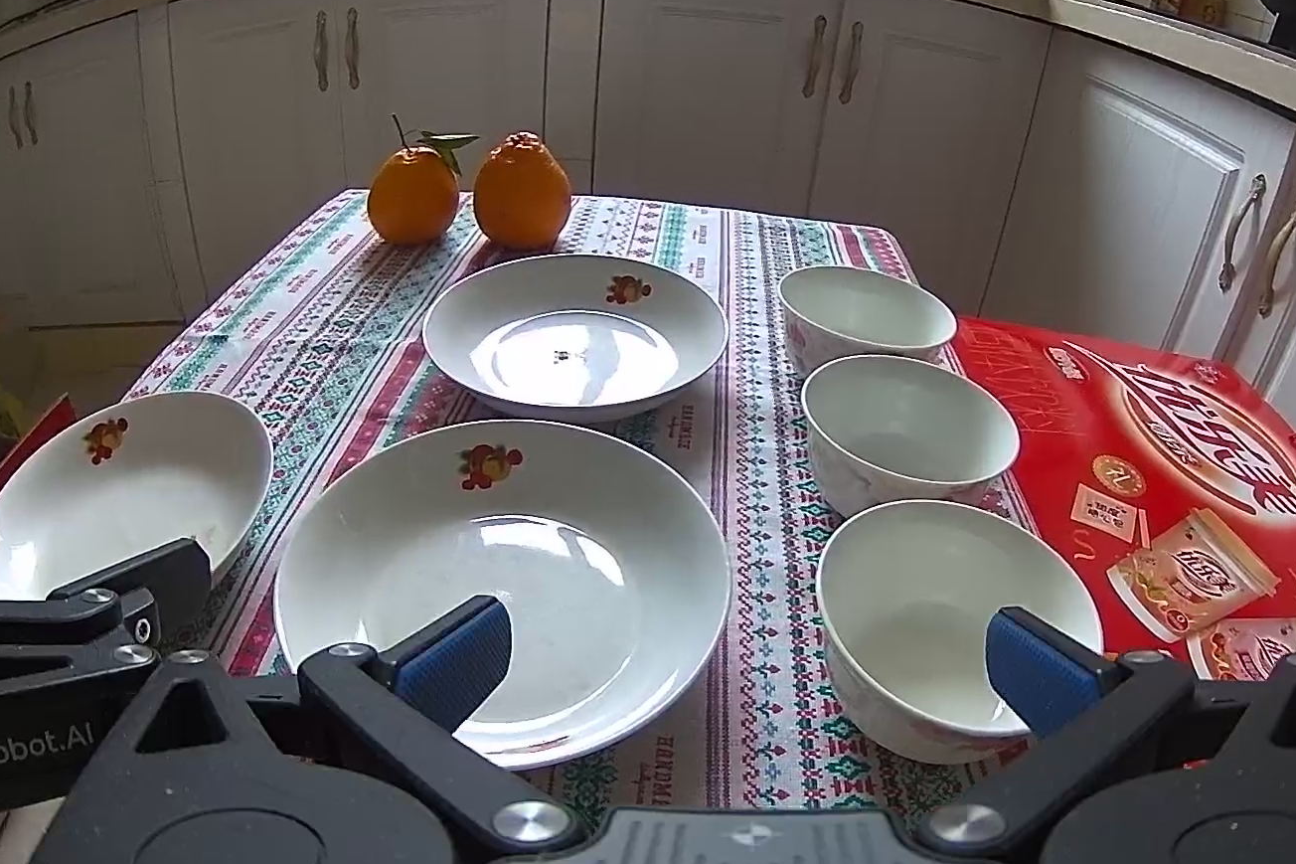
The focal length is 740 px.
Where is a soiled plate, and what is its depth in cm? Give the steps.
Pixel: (568, 335)
Endpoints: (424, 338), (726, 338)
Size in the image = 726 - 424 = 302 px
Real size ≈ 17.9 cm
Depth = focal length * real size / size in the image = 740 * 17.9 / 302 = 43.9 cm
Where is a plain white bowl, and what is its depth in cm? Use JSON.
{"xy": [894, 425], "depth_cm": 39.3}
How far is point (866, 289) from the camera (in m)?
0.48
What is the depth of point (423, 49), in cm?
100.9
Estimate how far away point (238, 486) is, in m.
0.30
